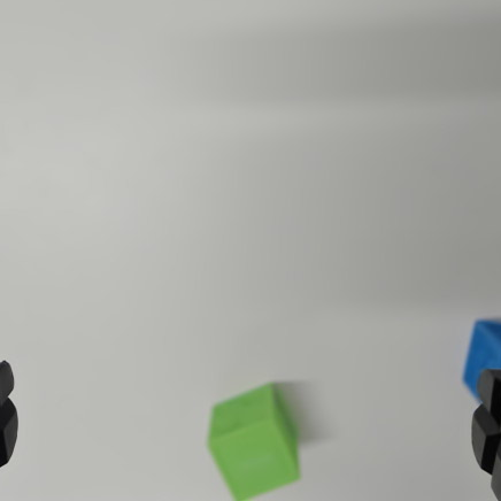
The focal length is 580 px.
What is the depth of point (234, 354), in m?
0.468
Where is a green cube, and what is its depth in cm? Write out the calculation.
Location: (252, 429)
Endpoints: (215, 458), (294, 427)
Size in the image = sqrt((294 - 215)^2 + (458 - 427)^2) = 85 px
Actual size ≈ 6.9 cm
Depth = focal length * actual size / size in the image = 580 * 6.9 / 85 = 47.1 cm
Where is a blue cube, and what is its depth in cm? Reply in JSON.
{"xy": [499, 345], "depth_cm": 41.8}
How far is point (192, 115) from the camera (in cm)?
42.1
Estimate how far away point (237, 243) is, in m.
0.444
